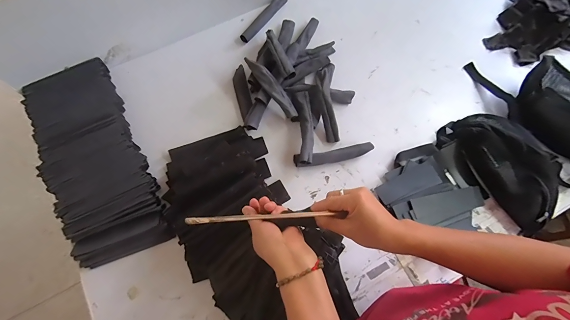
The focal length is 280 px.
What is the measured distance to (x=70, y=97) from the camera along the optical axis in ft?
2.243

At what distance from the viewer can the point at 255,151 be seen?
65.8 cm

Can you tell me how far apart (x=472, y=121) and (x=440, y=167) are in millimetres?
130

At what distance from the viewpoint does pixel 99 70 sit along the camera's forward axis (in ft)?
2.369

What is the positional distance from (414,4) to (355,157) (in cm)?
55.0

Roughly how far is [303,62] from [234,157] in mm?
324

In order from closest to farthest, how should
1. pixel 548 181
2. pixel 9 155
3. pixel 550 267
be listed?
pixel 550 267
pixel 548 181
pixel 9 155

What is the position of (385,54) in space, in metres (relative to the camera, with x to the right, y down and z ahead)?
(0.286, -0.298, 0.795)

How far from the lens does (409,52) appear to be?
2.692ft

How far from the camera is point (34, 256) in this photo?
1.452 m

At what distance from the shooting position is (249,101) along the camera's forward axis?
0.731m

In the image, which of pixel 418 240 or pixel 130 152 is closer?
pixel 418 240

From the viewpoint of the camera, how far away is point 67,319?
137.7 centimetres

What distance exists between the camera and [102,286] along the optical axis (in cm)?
59.4

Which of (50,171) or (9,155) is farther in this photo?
(9,155)

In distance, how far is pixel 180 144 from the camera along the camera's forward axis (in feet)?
2.329

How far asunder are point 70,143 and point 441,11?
106.1cm

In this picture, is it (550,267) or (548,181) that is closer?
(550,267)

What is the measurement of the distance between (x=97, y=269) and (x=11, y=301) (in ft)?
4.127

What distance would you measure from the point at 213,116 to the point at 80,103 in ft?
1.023

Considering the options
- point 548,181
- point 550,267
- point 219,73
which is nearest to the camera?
point 550,267

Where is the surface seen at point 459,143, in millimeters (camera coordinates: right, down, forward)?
(422, -41, 678)

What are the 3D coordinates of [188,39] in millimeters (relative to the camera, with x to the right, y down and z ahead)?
(-291, -363, 845)
